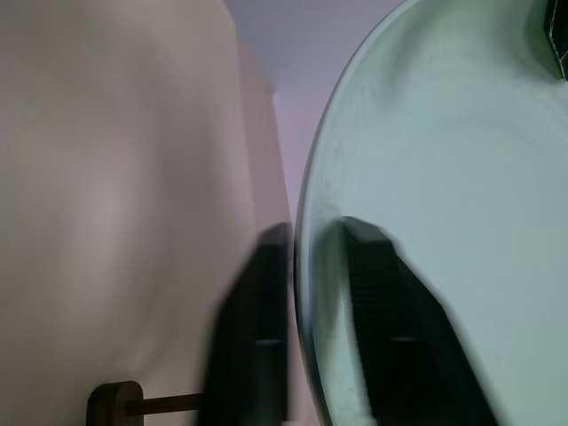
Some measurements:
depth from camera for the surface at (380, 97)
1: 7.7 inches
2: 13.4 inches
3: 2.5 inches
4: 4.4 inches
=> 4
What is the depth value of the surface at (395, 55)?
1: 8.8 inches
2: 36.2 inches
3: 17.9 inches
4: 4.3 inches
=> 4
Work out how far the surface at (369, 120) is from the camera's viewpoint.
1: 3.0 inches
2: 4.4 inches
=> 2
